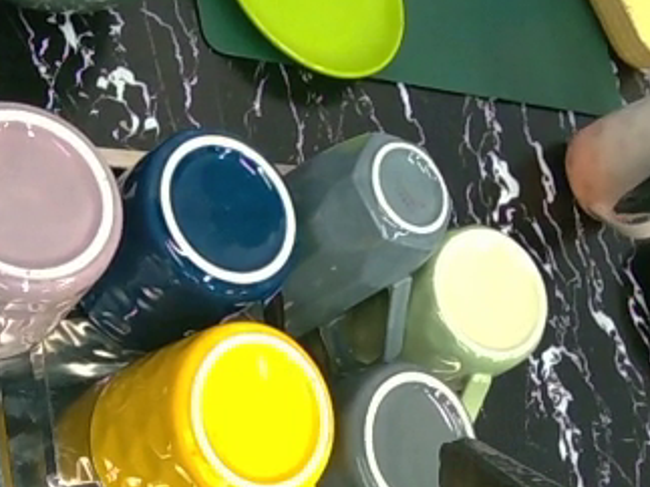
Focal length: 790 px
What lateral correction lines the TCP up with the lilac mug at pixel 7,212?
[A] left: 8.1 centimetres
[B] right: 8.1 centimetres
A
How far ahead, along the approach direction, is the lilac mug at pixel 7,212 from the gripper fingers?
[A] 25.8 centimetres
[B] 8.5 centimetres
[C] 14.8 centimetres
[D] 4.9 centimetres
C
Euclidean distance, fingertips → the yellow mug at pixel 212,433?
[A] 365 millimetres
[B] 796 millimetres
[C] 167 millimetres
C
